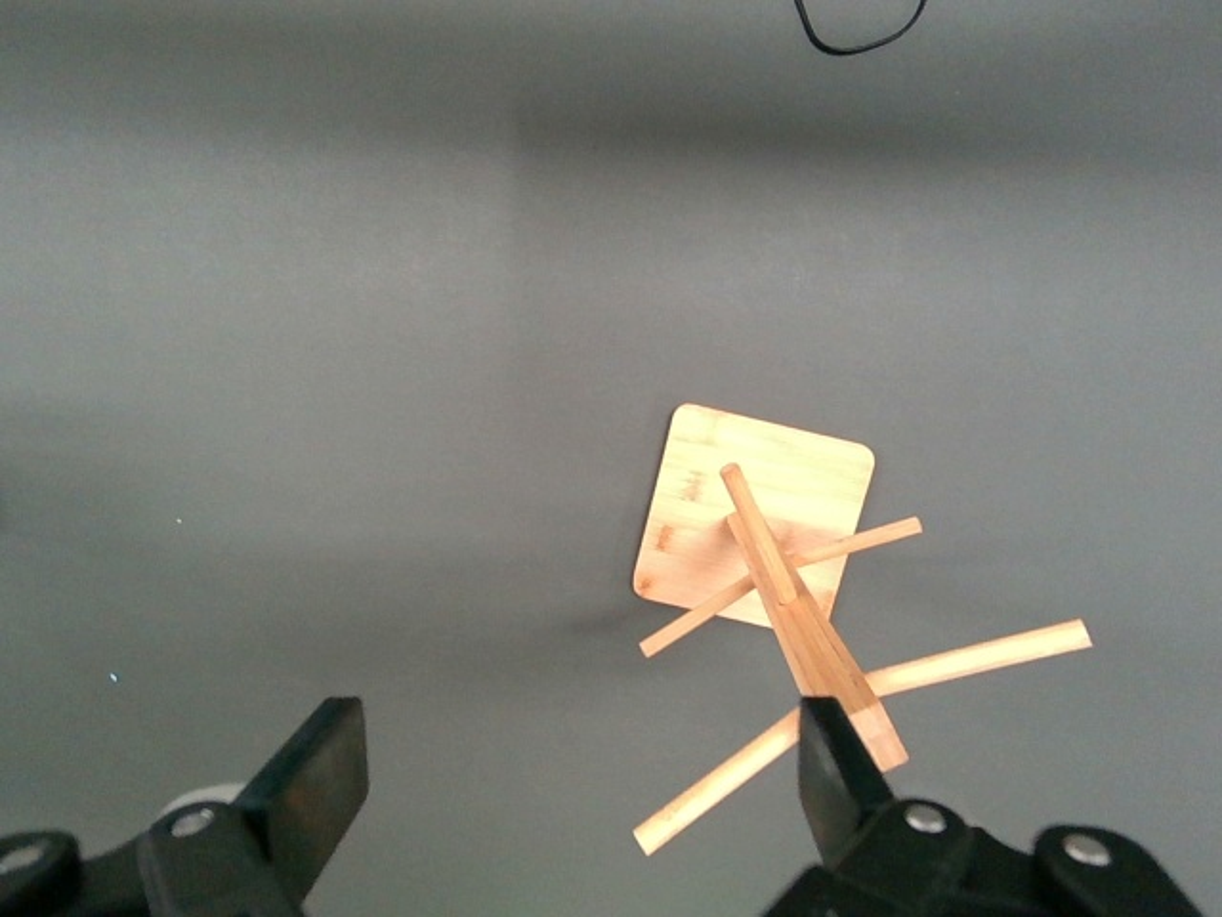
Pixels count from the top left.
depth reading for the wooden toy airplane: 37.2 centimeters
